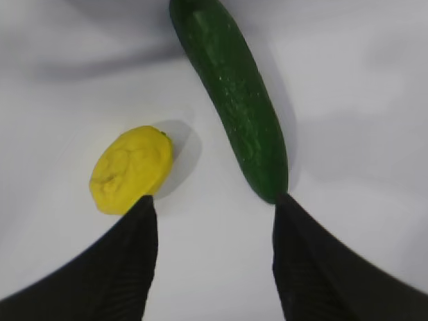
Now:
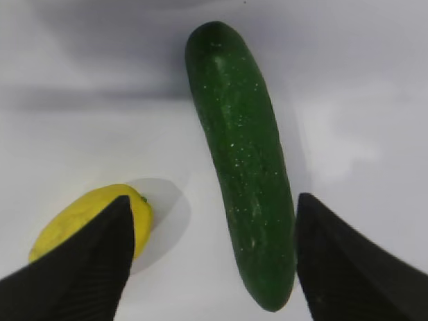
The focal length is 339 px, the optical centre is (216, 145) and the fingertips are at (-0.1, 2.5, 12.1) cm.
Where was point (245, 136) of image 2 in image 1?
[228, 68]
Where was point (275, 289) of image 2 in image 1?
[273, 181]
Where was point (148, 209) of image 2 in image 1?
[168, 141]
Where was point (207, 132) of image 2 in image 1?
[199, 73]
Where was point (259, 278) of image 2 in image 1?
[259, 176]
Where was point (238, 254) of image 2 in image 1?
[242, 164]
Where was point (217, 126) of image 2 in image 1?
[206, 66]
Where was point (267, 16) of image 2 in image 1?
out of view
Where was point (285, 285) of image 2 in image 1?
[280, 178]
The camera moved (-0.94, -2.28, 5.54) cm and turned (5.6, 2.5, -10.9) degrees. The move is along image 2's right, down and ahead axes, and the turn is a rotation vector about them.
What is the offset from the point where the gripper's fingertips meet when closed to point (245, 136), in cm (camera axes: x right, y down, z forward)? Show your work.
Same point in image 1: (228, 68)
Lens distortion: small
Without the rotation = (228, 68) rotated by (-5.6, -2.5, 10.9) degrees = (224, 104)
Parallax in y = 104 - 136 = -32 px
Pixels from centre = 104 - 145 = -41 px
Depth = (focal length * move down - pixels from centre * move ahead) / parallax = (339 * (-2.28) - (-41) * 5.54) / (-32) = (-772.92 - (-227.14)) / (-32) = -545.78 / (-32) = 17.1 cm
Right of the camera = (x - centre x) * depth / focal length = (245 - 216) * 17.1 / 339 = 1.5 cm
Down from the camera = (y - centre y) * depth / focal length = (136 - 145) * 17.1 / 339 = -0.5 cm
From the fingertips = (right, down, depth) - fingertips = (1.5, -0.5, 17.1) - (-0.1, 2.5, 12.1) = (1.6, -3.0, 5.0) cm
Would closing now pinch that exact spot? no
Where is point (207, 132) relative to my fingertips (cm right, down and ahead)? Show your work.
Same point in image 1: (199, 73)
Lens distortion: small
Without the rotation = (199, 73) rotated by (-5.6, -2.5, 10.9) degrees = (195, 103)
Parallax in y = 103 - 132 = -29 px
Pixels from centre = 103 - 145 = -42 px
Depth = (focal length * move down - pixels from centre * move ahead) / parallax = (339 * (-2.28) - (-42) * 5.54) / (-29) = (-772.92 - (-232.68)) / (-29) = -540.24 / (-29) = 18.6 cm
Right of the camera = (x - centre x) * depth / focal length = (207 - 216) * 18.6 / 339 = -0.5 cm
Down from the camera = (y - centre y) * depth / focal length = (132 - 145) * 18.6 / 339 = -0.7 cm
From the fingertips = (right, down, depth) - fingertips = (-0.5, -0.7, 18.6) - (-0.1, 2.5, 12.1) = (-0.4, -3.2, 6.5) cm
Would closing now pinch that exact spot? no
